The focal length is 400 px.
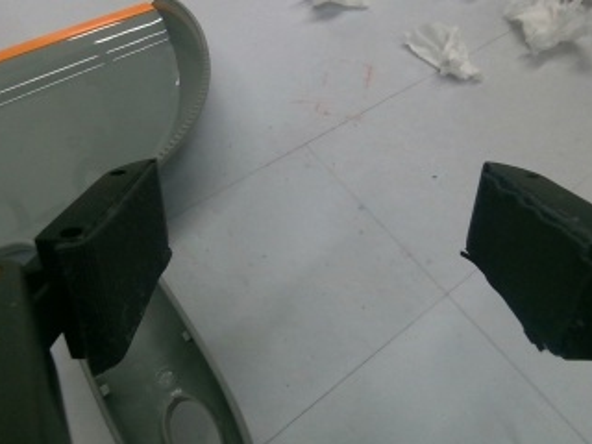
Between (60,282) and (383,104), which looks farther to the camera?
(383,104)

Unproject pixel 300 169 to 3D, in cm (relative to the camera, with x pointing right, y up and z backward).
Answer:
(0.2, 2.5, -18.8)

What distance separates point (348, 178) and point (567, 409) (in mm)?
120

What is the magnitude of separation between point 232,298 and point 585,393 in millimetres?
132

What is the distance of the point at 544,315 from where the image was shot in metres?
0.080

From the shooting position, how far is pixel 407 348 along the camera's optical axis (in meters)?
0.149

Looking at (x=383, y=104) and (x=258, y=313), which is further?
(x=383, y=104)

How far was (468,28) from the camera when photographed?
0.796 ft

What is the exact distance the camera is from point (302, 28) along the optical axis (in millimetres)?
238

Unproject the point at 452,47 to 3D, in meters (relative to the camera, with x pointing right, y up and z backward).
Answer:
(0.090, 0.100, -0.229)

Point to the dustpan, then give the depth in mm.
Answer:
(21, 139), 190 mm

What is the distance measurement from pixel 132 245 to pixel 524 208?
3.22 inches

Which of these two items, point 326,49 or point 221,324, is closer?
point 221,324

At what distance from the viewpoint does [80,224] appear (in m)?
0.072

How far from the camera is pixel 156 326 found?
0.118 m

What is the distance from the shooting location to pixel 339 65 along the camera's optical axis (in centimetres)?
22.3

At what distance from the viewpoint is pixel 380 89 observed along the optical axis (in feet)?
0.705

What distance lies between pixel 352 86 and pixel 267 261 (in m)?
0.111
